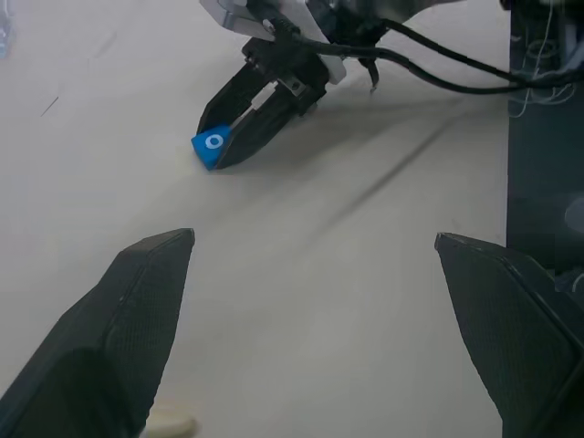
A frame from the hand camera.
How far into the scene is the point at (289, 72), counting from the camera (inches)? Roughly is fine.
9 inches
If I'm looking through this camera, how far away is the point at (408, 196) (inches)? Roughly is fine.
10 inches
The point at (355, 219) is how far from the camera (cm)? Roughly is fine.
24 centimeters
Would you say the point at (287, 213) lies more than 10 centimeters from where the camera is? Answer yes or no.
yes
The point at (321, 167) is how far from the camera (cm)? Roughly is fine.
26 centimeters
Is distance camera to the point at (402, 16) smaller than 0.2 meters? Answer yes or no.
no
